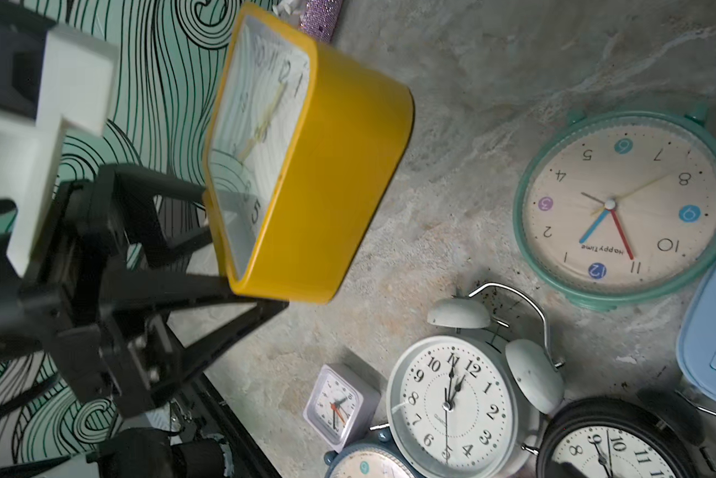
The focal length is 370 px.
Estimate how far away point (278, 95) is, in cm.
14.8
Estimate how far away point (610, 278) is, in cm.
24.5
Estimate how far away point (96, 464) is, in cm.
37.7
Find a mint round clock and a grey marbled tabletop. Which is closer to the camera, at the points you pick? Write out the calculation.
Mint round clock: pixel (625, 209), depth ≈ 24.8 cm
Grey marbled tabletop: pixel (558, 30), depth ≈ 32.3 cm
Compare the depths: 24.8 < 32.3
Closer to the camera: mint round clock
